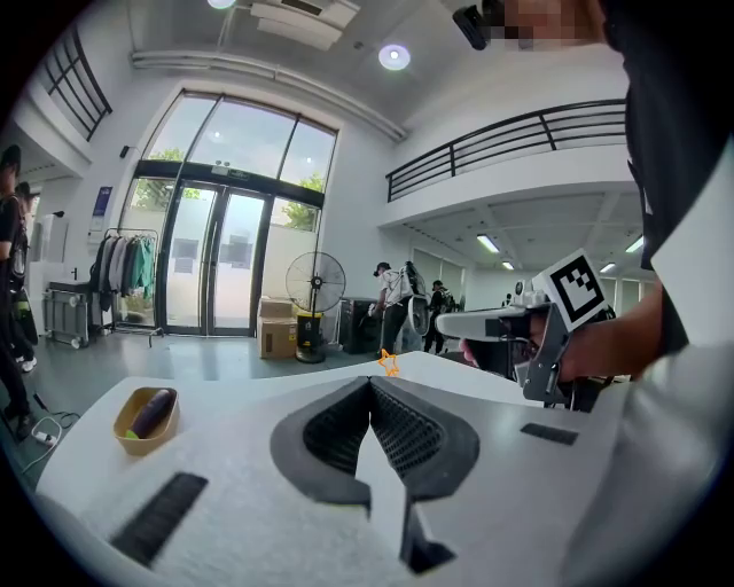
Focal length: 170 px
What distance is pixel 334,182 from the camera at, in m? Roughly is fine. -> Around 3.0 m.
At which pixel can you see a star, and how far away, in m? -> 387,364, 0.7 m
